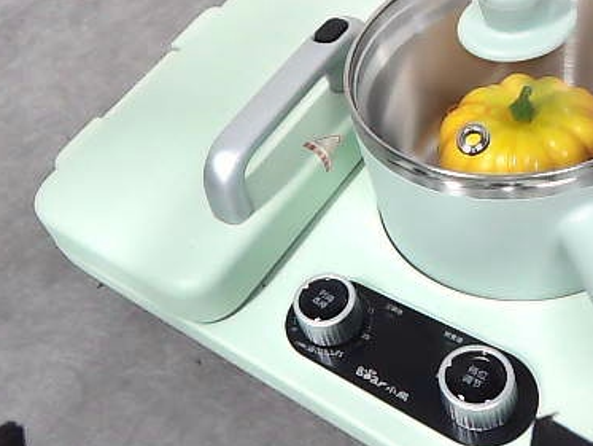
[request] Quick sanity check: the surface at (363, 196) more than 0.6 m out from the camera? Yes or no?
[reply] No
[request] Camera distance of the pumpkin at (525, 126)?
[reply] 35.6 cm
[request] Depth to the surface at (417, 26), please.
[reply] 38.1 cm
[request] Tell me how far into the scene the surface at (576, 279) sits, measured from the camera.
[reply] 33.6 cm
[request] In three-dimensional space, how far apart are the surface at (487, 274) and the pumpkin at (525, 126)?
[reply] 7.5 cm
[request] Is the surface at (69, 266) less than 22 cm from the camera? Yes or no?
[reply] No
